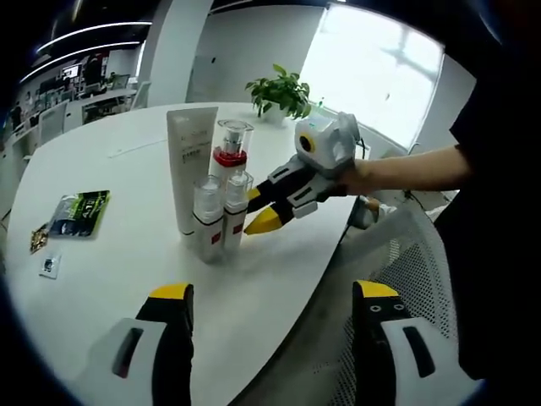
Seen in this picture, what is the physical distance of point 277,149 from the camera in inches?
25.35

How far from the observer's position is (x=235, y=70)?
2389 mm

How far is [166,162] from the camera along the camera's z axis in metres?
0.386

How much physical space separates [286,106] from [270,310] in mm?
967

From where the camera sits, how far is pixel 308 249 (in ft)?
0.986

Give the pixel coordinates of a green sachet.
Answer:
(80,211)

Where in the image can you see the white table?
[110,279]

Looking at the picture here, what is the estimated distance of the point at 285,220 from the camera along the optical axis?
22.5cm

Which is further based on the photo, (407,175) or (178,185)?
(407,175)

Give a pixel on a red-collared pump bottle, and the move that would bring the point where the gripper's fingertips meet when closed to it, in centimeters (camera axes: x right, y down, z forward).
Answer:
(230, 150), offset (-4.9, -11.3, 7.9)

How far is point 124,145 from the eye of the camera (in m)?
0.395

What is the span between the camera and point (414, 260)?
0.164 meters

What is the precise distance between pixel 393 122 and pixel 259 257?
2.395m

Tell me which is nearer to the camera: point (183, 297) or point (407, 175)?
point (183, 297)

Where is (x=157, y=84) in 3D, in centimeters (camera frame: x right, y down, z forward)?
(-175.0, -179.0, 181.8)

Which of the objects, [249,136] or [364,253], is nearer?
[364,253]

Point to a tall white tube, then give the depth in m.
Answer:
(189,165), 0.163 m

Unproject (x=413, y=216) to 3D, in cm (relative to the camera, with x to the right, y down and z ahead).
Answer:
(20.6, 2.0, 20.3)

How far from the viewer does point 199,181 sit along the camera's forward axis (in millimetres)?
167

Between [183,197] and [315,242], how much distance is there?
23.9cm

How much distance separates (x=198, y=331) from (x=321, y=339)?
6.19 inches
